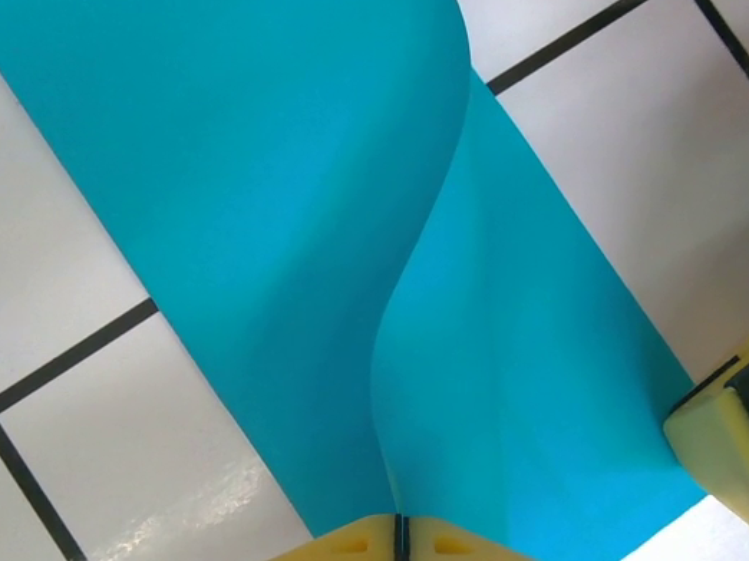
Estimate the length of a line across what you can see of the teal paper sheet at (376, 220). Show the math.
Actual size ≈ 9.3 cm
Endpoints: (188, 348), (514, 128)
Size in pixels = sqrt((514 - 188)^2 + (348 - 128)^2) = 393 px
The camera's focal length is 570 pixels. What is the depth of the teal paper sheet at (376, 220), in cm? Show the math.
Distance from the camera = focal length * actual size / size in pixels = 570 * 9.3 / 393 = 13.5 cm
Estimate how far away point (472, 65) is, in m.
0.14
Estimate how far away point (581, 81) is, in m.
0.14
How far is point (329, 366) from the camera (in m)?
0.13
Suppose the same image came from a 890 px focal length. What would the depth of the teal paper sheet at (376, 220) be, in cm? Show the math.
Distance from the camera = focal length * actual size / size in pixels = 890 * 9.3 / 393 = 21.1 cm
